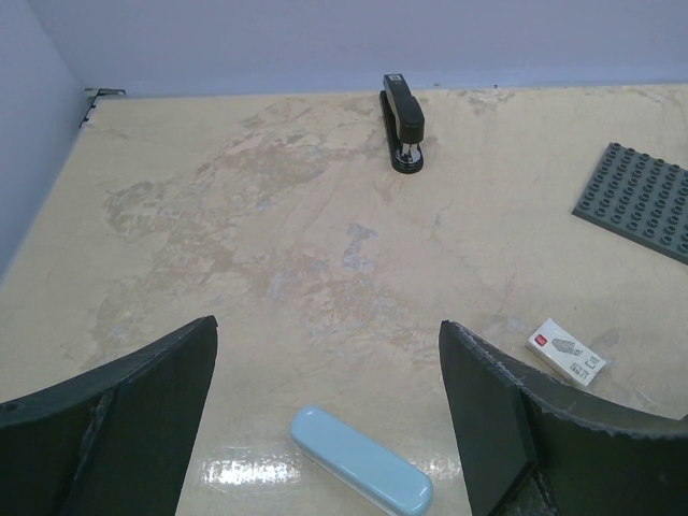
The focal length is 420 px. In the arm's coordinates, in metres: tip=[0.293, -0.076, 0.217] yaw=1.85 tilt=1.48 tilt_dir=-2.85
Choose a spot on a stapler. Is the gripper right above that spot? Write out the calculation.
Stapler: pixel (402, 113)
Going straight down, the gripper lands at: (346, 442)
Error right in the image ≈ 0.059 m
Error up in the image ≈ 0.327 m
Image right, in the arm's axes = (cos(yaw), sin(yaw)) = (cos(1.85), sin(1.85)) = (-0.276, 0.961)
Image up, in the arm's axes = (-sin(yaw), cos(yaw)) = (-0.961, -0.276)
Move = error right × image right + error up × image up = 0.059 × (-0.276, 0.961) + 0.327 × (-0.961, -0.276) = (-0.331, -0.034) m
Target = tip + move = (0.293, -0.076) + (-0.331, -0.034) = (-0.038, -0.110) m
Distance to move = √((-0.331)² + (-0.034)²) = 0.333 m
Lined up (within 0.02 m)? 0.333 ≥ 0.02, so no
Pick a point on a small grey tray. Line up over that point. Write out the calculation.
Small grey tray: pixel (634, 196)
Going straight down, the gripper lands at: (346, 442)
Error right in the image ≈ 0.305 m
Error up in the image ≈ 0.252 m
Image right, in the arm's axes = (cos(yaw), sin(yaw)) = (cos(1.85), sin(1.85)) = (-0.276, 0.961)
Image up, in the arm's axes = (-sin(yaw), cos(yaw)) = (-0.961, -0.276)
Move = error right × image right + error up × image up = 0.305 × (-0.276, 0.961) + 0.252 × (-0.961, -0.276) = (-0.326, 0.224) m
Target = tip + move = (0.293, -0.076) + (-0.326, 0.224) = (-0.033, 0.148) m
Distance to move = √((-0.326)² + 0.224²) = 0.396 m
Lined up to begin with (within 0.02 m)? 0.396 ≥ 0.02, so no
